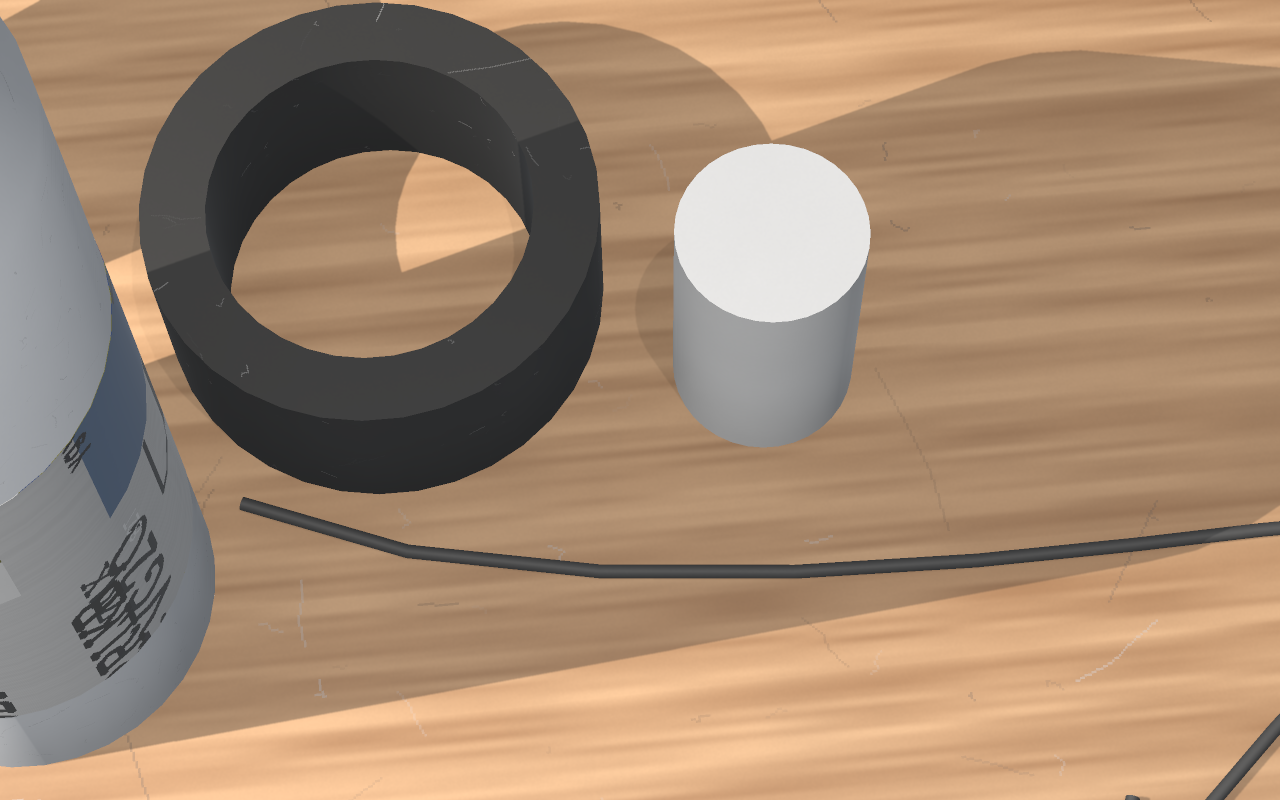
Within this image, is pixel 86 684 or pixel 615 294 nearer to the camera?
pixel 86 684

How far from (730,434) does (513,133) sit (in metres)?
0.089

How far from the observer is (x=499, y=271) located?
792 millimetres

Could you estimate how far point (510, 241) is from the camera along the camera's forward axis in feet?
2.607

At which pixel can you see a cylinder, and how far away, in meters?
(767,293), 0.706 meters

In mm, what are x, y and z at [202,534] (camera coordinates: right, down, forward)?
(-101, 31, 744)

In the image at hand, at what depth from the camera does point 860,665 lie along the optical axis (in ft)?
2.473

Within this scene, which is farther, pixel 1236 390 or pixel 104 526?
pixel 1236 390

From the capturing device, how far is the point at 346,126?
2.589ft

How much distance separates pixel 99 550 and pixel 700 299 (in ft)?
0.473

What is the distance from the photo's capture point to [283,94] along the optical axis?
0.761 metres

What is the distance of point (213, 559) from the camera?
762 millimetres

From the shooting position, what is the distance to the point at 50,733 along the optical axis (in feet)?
2.381

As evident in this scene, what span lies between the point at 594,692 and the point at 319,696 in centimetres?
6.4

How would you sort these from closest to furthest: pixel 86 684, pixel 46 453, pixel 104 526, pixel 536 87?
pixel 46 453, pixel 104 526, pixel 86 684, pixel 536 87

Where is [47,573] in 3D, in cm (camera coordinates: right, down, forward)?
(-11.8, 3.5, 64.4)

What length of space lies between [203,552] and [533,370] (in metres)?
0.087

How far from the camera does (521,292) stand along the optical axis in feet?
2.418
